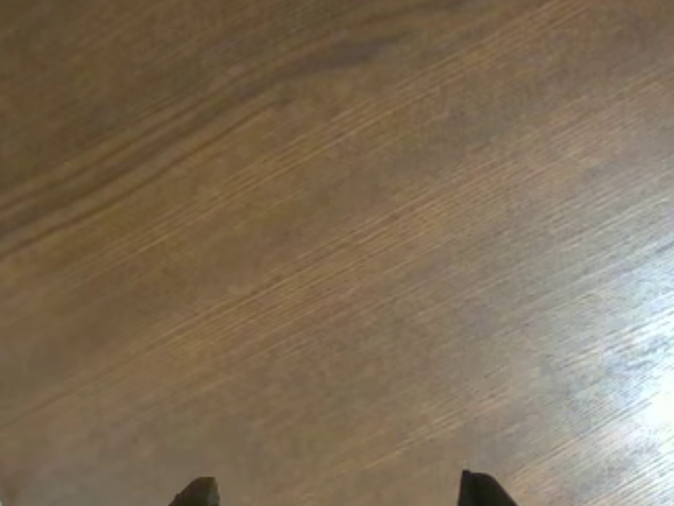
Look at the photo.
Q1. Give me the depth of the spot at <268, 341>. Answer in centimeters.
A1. From the viewpoint of this photo, the spot at <268, 341> is 33.7 centimeters away.

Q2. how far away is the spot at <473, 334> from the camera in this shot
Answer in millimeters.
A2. The camera sees the spot at <473, 334> at a depth of 338 millimeters.

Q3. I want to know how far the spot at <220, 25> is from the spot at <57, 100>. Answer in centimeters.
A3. The 3D distance between the spot at <220, 25> and the spot at <57, 100> comes to 8.6 centimeters.

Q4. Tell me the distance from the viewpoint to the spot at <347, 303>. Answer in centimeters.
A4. In this image, the depth of the spot at <347, 303> is roughly 33.5 centimeters.

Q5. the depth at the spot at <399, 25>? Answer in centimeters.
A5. Relative to the camera, the spot at <399, 25> sits at a depth of 31.9 centimeters.

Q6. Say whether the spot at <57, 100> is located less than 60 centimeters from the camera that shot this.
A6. yes

